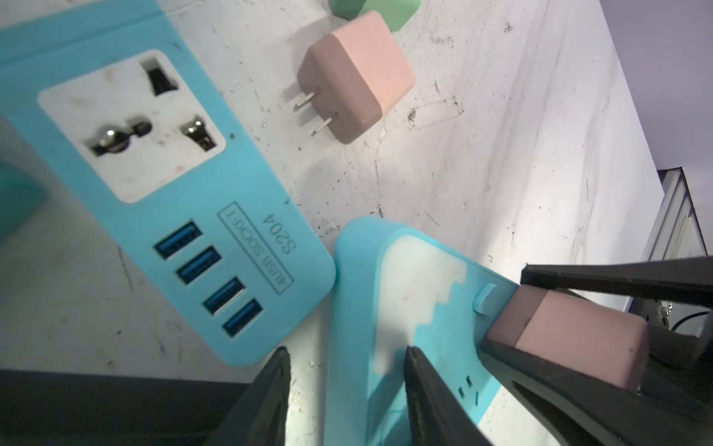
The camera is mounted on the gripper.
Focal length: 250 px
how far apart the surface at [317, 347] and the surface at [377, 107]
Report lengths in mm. 113 mm
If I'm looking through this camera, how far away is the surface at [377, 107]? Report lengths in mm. 117 mm
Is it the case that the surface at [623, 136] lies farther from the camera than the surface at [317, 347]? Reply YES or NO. YES
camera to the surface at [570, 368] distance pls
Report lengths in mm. 88 mm
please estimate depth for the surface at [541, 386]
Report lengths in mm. 90 mm
